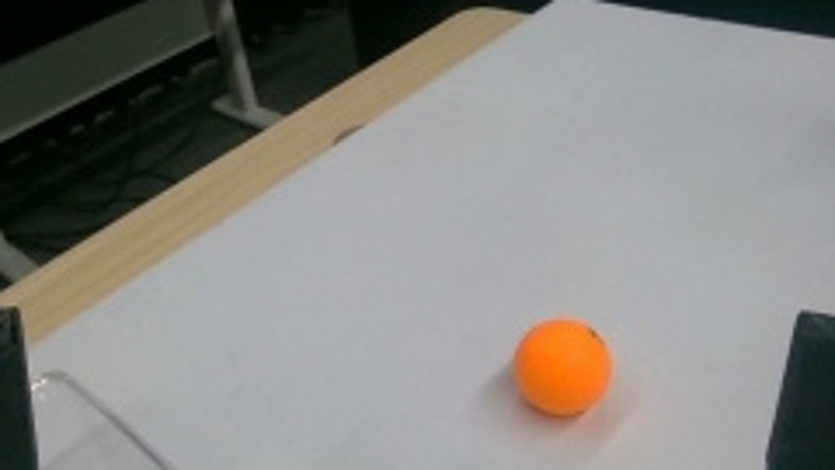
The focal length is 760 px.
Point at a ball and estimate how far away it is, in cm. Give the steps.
Pixel: (561, 370)
Edge pixels: (513, 369), (614, 369)
Size in pixels = 614 - 513 = 101 px
Real size ≈ 4.2 cm
Distance = focal length · real size / size in pixels = 760 · 4.2 / 101 = 31.6 cm
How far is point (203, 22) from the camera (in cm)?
201.1
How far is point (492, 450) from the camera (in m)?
0.326
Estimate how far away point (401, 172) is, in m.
0.505
